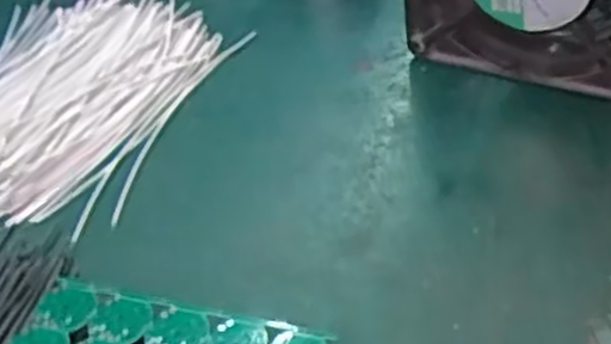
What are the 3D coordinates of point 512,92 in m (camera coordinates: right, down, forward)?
(0.098, -0.038, 0.385)

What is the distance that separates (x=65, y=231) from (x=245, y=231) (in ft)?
0.239

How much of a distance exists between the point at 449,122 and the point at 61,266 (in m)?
0.173

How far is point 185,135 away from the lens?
1.281 ft

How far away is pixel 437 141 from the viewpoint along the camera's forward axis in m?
0.362

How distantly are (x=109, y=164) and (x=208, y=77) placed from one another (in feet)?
0.221

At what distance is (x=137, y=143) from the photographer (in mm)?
388

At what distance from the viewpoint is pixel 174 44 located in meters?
0.430

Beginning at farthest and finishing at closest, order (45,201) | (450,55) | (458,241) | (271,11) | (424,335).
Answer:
(271,11) > (450,55) > (45,201) > (458,241) > (424,335)

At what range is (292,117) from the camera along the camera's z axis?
0.391m

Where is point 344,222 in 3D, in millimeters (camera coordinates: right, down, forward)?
(16, 20, 333)

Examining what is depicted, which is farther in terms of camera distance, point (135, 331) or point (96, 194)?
point (96, 194)

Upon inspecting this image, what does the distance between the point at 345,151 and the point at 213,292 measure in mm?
90

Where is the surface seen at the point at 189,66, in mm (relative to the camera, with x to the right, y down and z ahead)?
(-57, -53, 419)

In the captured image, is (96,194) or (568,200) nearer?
(568,200)

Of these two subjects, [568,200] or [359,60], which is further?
[359,60]

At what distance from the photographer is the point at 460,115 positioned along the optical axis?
378 millimetres

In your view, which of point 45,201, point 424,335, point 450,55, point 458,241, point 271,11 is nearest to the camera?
point 424,335

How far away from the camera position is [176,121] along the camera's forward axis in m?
0.400

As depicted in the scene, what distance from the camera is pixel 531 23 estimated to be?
1.179 ft

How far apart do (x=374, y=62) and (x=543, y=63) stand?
84mm

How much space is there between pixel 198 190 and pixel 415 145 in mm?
95

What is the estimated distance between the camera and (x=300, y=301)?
0.308 meters
